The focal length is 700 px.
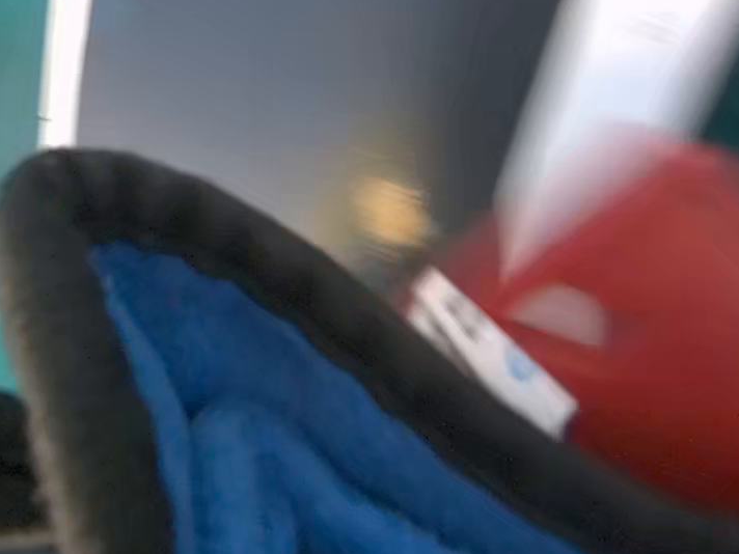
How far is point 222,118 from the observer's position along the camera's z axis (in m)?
0.256

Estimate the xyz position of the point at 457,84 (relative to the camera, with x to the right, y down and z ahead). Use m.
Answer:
(0.023, -0.051, 0.203)

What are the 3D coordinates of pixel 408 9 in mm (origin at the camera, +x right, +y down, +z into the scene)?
(11, -73, 206)

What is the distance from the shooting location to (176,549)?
7.4 cm

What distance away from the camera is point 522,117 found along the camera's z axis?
0.195 meters

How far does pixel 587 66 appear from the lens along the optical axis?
184 mm

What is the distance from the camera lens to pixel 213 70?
0.832ft

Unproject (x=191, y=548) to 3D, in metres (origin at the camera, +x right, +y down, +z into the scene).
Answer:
(-0.019, 0.026, 0.075)

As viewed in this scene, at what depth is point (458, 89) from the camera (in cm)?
20.3

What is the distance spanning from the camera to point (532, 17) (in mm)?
188

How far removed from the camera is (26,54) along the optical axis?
331 mm

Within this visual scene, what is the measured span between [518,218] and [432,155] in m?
0.029

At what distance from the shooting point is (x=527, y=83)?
0.193 metres
